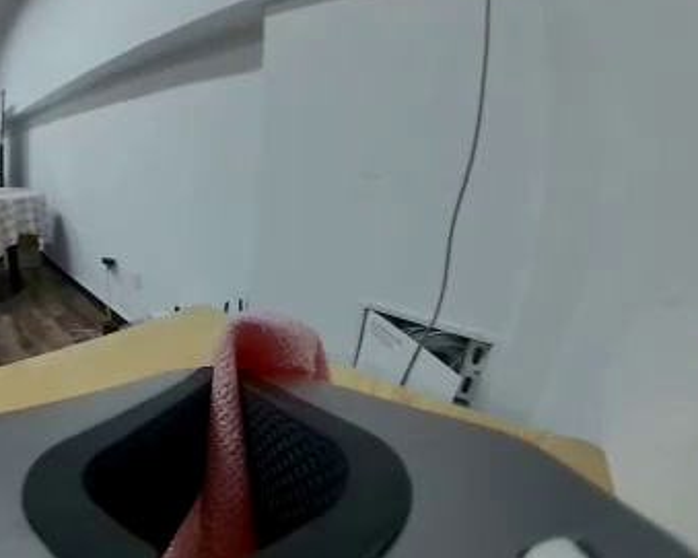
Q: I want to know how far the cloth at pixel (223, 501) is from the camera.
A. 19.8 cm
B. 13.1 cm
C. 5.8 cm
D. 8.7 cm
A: D.
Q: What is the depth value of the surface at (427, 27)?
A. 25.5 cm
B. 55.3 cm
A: B.
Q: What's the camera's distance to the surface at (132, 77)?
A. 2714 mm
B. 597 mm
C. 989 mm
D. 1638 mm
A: C.
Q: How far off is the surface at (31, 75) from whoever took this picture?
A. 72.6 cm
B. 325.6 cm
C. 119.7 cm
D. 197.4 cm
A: C.
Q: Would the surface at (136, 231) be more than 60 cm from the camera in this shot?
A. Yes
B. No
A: A.
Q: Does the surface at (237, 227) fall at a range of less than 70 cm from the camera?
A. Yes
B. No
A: B.
